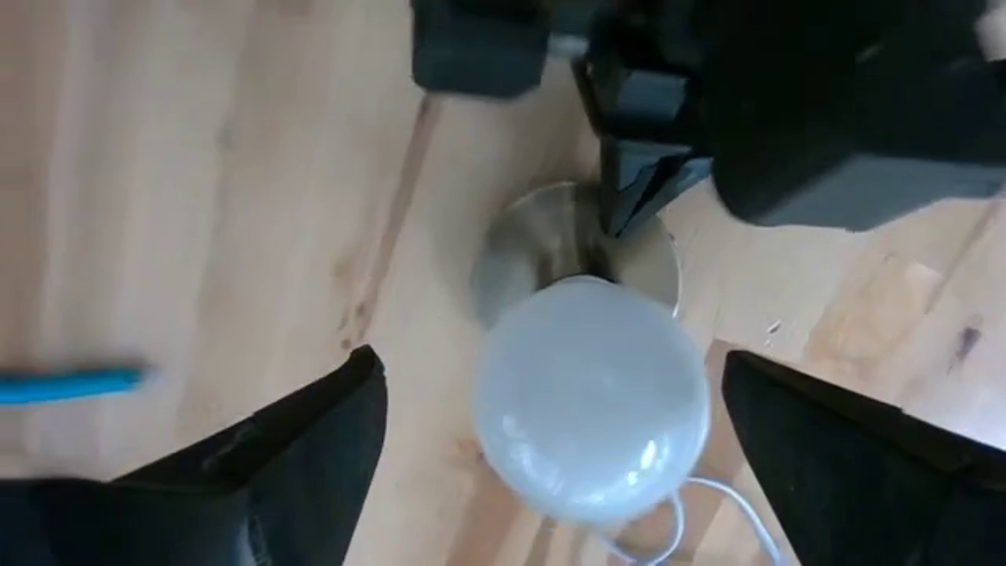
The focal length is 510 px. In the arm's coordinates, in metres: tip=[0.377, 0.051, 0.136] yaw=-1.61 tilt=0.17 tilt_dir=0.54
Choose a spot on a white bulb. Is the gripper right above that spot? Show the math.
White bulb: pixel (591, 390)
Spot straight below the gripper: (559, 361)
Offset right in the picture ≈ 0.008 m
Offset up in the picture ≈ -0.006 m
Picture right, in the arm's axes = (cos(yaw), sin(yaw)) = (cos(-1.61), sin(-1.61)) = (-0.039, -0.999)
Picture up, in the arm's axes = (-sin(yaw), cos(yaw)) = (0.999, -0.039)
Move = offset right · picture right + offset up · picture up = 0.008 · (-0.039, -0.999) + (-0.006) · (0.999, -0.039) = (-0.006, -0.008) m
Target = tip + move = (0.377, 0.051) + (-0.006, -0.008) = (0.371, 0.043) m
Distance to move = √((-0.006)² + (-0.008)²) = 0.010 m
Lined up (within 0.02 m)? 0.010 < 0.02, so yes
